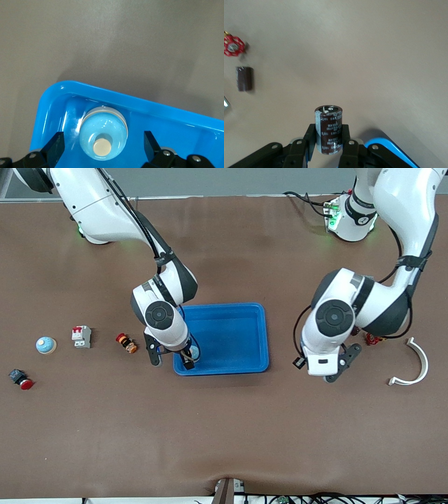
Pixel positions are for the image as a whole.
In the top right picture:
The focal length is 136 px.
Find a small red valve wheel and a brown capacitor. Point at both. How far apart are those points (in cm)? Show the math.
Small red valve wheel: at (234, 47), depth ≈ 31.6 cm
Brown capacitor: at (328, 129), depth ≈ 14.2 cm
Offset in the image plane ≈ 26.9 cm
Depth offset = 31.6 − 14.2 = 17.4 cm
Total distance = √(offset in the image plane² + depth offset²) = √(26.9² + 17.4²) = 32.0 cm
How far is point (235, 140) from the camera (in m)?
0.387
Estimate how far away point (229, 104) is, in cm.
37.4
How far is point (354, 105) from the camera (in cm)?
32.0
